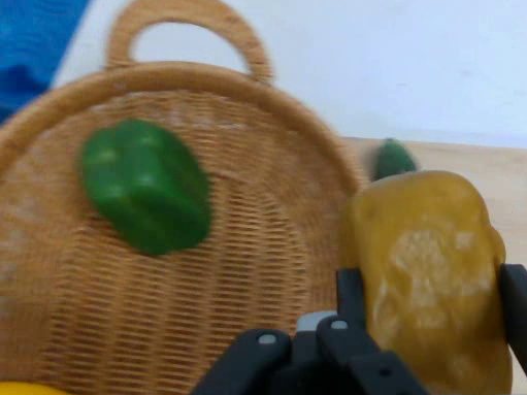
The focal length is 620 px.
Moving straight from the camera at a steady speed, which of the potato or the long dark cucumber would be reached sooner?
the potato
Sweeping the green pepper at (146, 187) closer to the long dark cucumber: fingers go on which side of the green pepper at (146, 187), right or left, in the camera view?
left
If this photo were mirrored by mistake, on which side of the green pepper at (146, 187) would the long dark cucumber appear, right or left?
left
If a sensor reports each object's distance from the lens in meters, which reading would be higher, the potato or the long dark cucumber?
the long dark cucumber
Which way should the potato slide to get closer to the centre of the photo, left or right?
left
